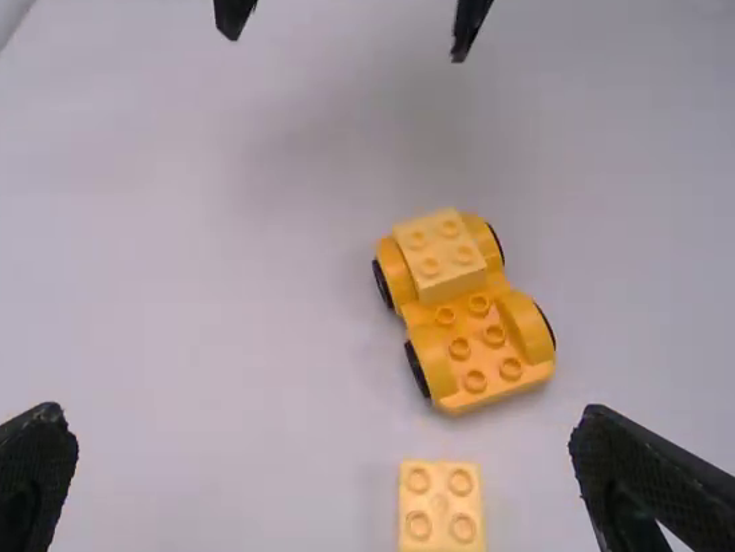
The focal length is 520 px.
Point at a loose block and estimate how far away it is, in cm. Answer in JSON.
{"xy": [442, 509], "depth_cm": 19.7}
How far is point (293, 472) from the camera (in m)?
0.237
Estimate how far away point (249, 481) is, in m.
0.239
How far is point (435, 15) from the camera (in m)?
0.401
